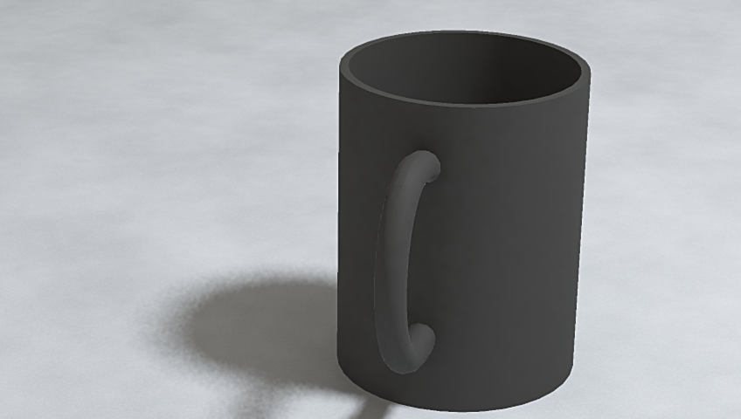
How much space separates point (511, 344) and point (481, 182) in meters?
0.058

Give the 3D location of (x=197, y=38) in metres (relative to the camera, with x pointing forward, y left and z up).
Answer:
(0.971, 0.091, 0.090)

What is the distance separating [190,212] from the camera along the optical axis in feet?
2.455

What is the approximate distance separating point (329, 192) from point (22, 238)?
0.131 m

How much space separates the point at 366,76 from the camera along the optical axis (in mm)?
615

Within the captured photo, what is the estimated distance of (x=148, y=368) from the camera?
0.620 metres

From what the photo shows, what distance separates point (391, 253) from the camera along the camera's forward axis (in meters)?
0.539

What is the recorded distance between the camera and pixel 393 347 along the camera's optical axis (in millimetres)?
553

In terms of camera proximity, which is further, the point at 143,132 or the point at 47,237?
the point at 143,132

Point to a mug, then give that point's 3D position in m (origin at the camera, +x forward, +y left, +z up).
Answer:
[467,218], at (0.569, -0.030, -0.003)

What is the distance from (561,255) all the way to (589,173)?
211 millimetres

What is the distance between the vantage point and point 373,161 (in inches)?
22.62

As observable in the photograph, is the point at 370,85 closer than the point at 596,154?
Yes

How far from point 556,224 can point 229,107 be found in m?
0.317

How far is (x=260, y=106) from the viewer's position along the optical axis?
2.857 feet

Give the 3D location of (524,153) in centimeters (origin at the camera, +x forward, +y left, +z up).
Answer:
(56.5, -4.7, 1.7)

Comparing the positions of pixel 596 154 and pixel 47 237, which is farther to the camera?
pixel 596 154

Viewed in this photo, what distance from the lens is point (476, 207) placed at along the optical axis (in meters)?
0.567
